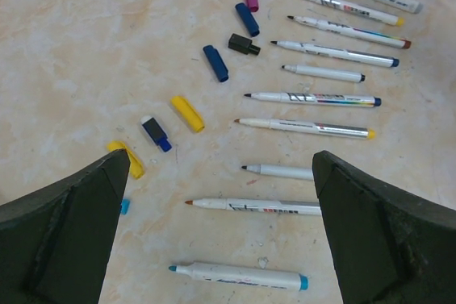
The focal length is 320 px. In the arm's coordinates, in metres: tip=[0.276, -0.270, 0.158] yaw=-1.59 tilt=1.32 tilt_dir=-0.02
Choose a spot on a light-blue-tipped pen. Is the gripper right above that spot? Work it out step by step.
Light-blue-tipped pen: at (236, 276)
Going straight down, the gripper lands at: (223, 209)
Error right in the image: about 0.010 m
Error up in the image: about -0.052 m
Image right, in the arm's axes = (cos(yaw), sin(yaw)) = (cos(-1.59), sin(-1.59)) = (-0.019, -1.000)
Image up, in the arm's axes = (-sin(yaw), cos(yaw)) = (1.000, -0.019)
Move = error right * image right + error up * image up = 0.010 * (-0.019, -1.000) + (-0.052) * (1.000, -0.019) = (-0.052, -0.009) m
Goal = tip + move = (0.276, -0.270) + (-0.052, -0.009) = (0.224, -0.279) m
Length of the move = sqrt((-0.052)^2 + (-0.009)^2) = 0.053 m
Lined up (within 0.02 m)? 0.053 >= 0.02, so no
